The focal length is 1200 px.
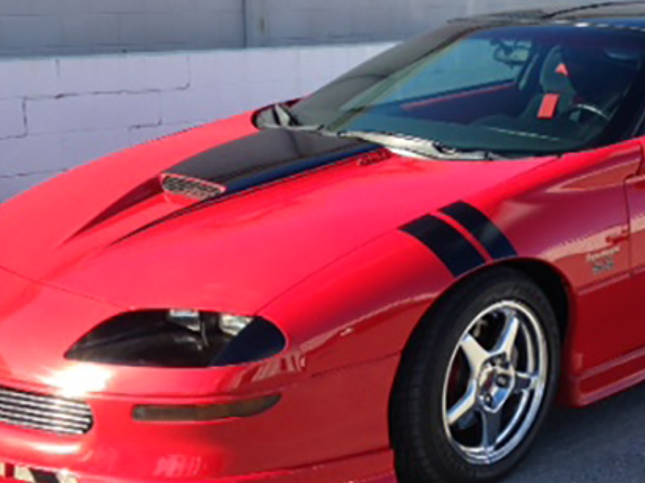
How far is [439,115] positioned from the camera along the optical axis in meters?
4.30

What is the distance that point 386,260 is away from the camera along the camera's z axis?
10.8 ft

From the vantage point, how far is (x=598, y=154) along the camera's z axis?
12.6 feet

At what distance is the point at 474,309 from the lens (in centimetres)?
339

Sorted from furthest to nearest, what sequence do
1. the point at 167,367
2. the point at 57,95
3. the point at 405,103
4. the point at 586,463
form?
1. the point at 57,95
2. the point at 405,103
3. the point at 586,463
4. the point at 167,367

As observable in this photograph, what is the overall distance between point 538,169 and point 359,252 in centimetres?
77

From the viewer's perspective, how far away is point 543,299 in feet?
11.8

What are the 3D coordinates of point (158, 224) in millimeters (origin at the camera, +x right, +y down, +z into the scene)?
(-492, -52, 3709)

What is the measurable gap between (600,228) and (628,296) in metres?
0.27

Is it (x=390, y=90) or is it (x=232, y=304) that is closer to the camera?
(x=232, y=304)

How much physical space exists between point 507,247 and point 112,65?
4.55 meters

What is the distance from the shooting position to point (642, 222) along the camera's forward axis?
12.6 feet

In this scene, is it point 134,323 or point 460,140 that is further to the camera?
point 460,140

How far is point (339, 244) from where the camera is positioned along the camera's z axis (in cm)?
334

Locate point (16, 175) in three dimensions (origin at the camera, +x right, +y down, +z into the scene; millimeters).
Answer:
(-1774, -384, 7276)

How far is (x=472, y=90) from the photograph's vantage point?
444 centimetres

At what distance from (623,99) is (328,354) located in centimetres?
159

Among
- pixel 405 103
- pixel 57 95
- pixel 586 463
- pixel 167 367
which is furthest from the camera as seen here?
pixel 57 95

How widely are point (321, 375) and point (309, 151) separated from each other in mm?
1208

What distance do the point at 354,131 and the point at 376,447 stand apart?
145 centimetres

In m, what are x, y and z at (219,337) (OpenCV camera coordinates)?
(-0.27, 0.25, 3.20)

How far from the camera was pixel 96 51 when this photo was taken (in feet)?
27.7

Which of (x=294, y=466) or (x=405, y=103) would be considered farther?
(x=405, y=103)
